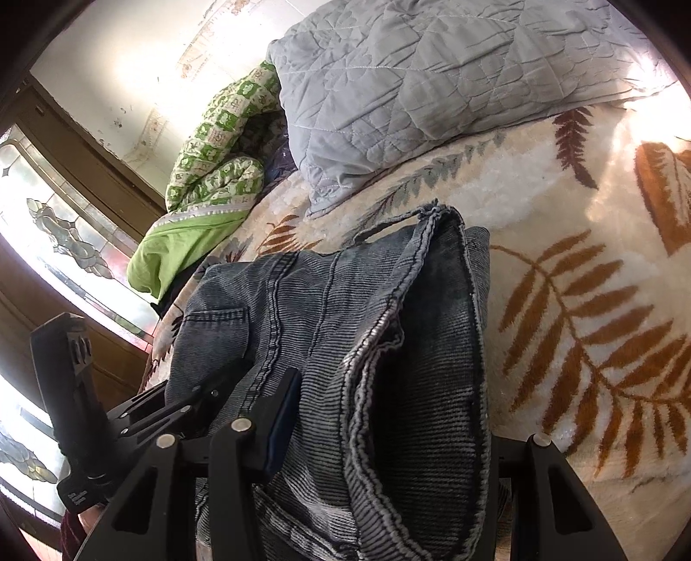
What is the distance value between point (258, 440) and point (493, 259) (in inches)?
6.54

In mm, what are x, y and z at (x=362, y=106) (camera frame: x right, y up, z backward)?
(13, 214, -229)

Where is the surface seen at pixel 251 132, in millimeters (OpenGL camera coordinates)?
(-232, 404, -497)

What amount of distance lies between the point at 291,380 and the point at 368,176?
0.929 feet

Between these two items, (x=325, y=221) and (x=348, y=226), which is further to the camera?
(x=325, y=221)

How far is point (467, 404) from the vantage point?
7.2 cm

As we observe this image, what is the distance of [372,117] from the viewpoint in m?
0.23

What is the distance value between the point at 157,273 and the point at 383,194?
0.56 m

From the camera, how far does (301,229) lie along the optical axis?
35.7 centimetres

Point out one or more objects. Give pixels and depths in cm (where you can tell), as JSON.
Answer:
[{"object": "stained-glass window", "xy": [56, 233]}, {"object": "pants", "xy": [328, 302], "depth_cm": 13.7}]

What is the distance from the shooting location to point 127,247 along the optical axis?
76.2 centimetres

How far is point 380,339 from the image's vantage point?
83mm

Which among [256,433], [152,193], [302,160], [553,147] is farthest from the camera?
[152,193]

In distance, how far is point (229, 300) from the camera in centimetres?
19.1

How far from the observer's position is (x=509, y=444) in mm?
68

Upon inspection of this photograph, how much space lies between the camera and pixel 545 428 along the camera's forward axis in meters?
0.09

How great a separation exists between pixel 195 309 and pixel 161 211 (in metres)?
1.08

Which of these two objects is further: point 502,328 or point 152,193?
point 152,193
